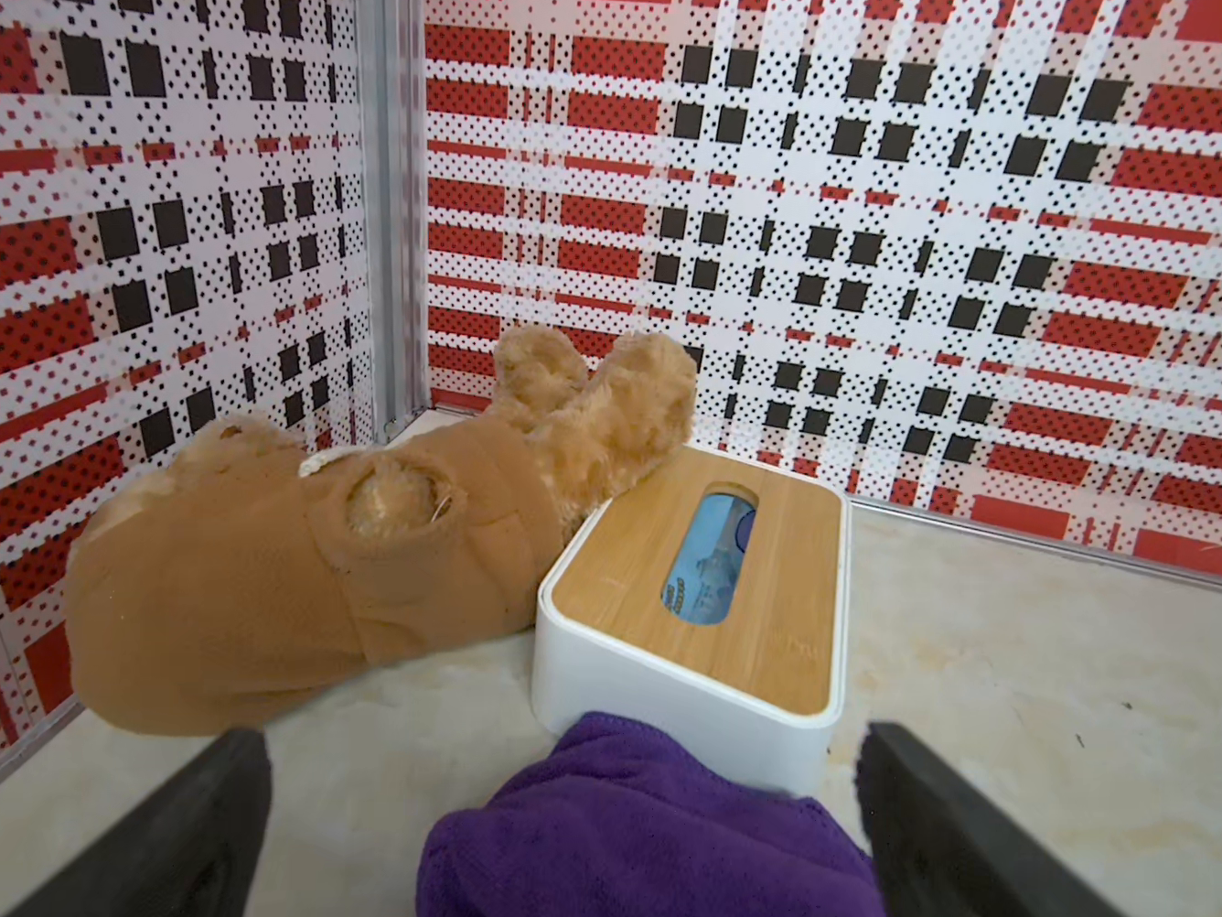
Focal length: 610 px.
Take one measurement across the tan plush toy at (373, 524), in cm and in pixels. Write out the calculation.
Physical size ≈ 30.1 cm
Edges: (69, 635), (695, 407)
Size in pixels = √((695 − 69)² + (635 − 407)²) = 666 px
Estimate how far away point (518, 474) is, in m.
0.289
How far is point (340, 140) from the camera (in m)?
0.474
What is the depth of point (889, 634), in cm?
35.2
